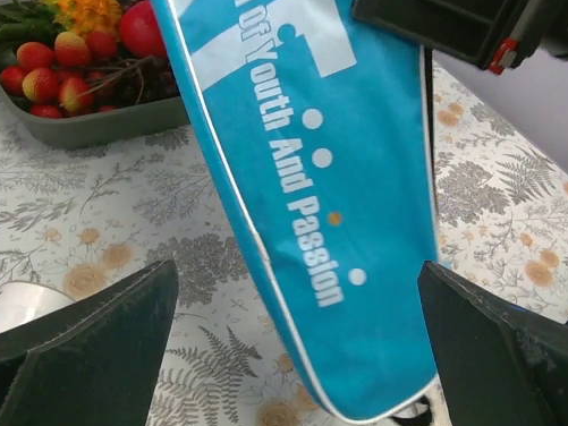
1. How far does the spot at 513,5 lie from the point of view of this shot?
~23.6cm
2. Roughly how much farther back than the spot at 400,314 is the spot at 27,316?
~7.9cm
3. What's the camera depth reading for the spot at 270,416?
~41.2cm
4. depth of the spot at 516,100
~80.5cm
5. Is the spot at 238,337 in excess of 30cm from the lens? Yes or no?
Yes
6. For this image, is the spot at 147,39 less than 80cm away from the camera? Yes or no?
Yes
